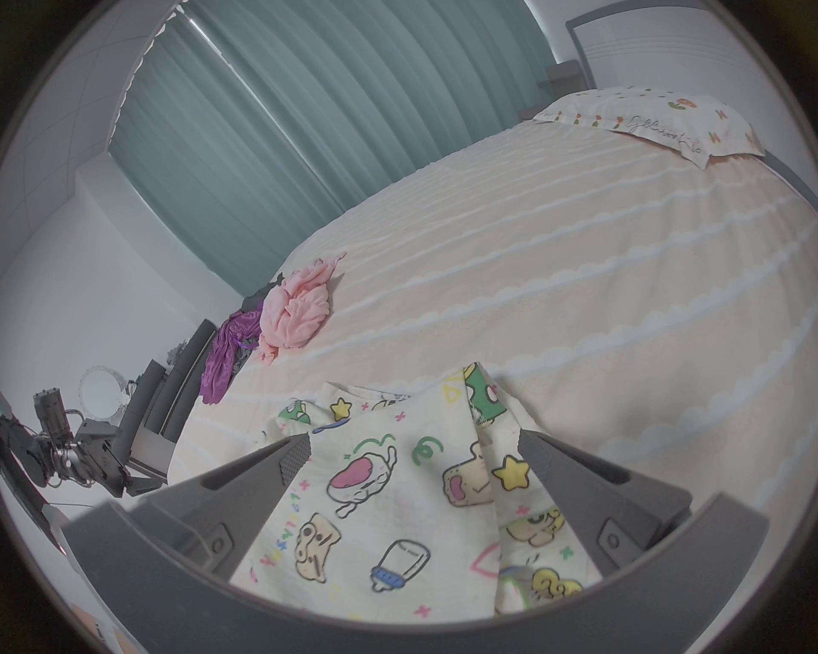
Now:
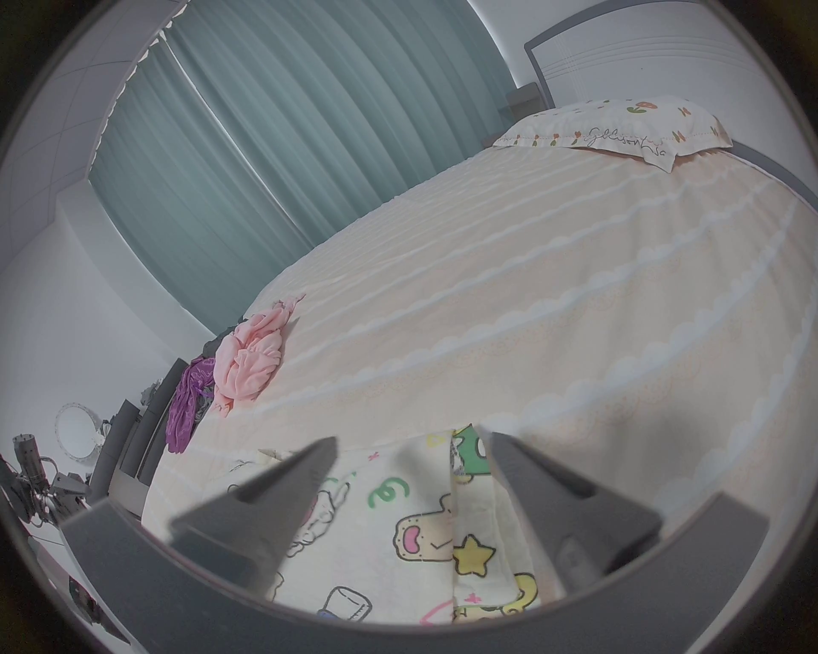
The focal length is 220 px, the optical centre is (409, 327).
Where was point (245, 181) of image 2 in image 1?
[275, 145]
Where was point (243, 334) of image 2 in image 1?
[291, 286]
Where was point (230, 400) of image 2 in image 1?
[275, 348]
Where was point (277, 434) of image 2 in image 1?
[338, 373]
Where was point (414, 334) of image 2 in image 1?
[475, 284]
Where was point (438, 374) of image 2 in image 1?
[501, 316]
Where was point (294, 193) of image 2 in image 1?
[326, 157]
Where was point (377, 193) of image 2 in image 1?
[412, 160]
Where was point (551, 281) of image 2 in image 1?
[596, 248]
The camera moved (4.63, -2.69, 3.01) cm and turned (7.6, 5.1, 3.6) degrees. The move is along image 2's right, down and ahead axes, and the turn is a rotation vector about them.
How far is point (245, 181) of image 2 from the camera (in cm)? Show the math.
Same point in image 1: (275, 145)
Lens distortion: too large to triangulate
Estimated depth ≈ 110.5 cm
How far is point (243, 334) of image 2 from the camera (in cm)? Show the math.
Same point in image 1: (291, 286)
Lens distortion: too large to triangulate
Estimated depth ≈ 37.2 cm
